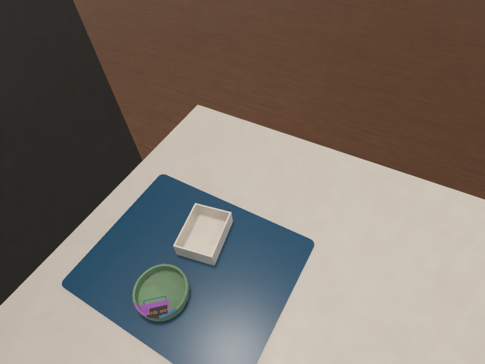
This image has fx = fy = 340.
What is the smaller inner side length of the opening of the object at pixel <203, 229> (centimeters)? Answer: Approx. 5.8cm.
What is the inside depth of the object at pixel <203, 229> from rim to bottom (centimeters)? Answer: Approx. 2.5cm.
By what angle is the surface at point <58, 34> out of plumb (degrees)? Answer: Approx. 0 deg.
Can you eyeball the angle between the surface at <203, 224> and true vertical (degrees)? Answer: Approx. 90 deg.
